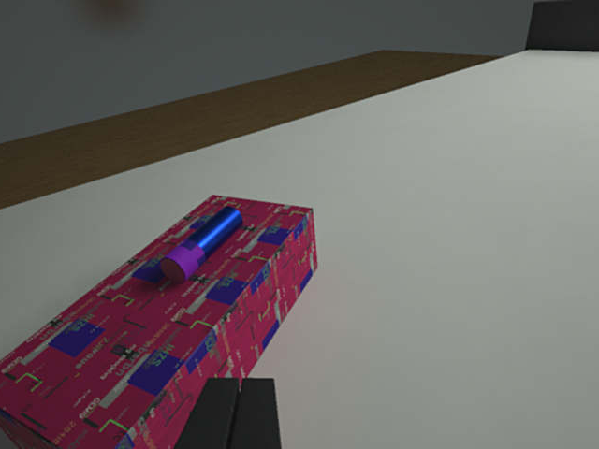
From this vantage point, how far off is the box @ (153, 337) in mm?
about 208 millimeters

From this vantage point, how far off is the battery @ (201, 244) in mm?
about 253 millimeters

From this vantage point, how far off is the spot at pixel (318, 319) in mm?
about 296 millimeters

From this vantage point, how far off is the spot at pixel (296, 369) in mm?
about 259 millimeters

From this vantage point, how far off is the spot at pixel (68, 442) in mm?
about 159 millimeters

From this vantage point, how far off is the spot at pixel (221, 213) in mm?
about 279 millimeters

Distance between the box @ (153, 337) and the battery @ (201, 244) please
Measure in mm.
about 68 millimeters

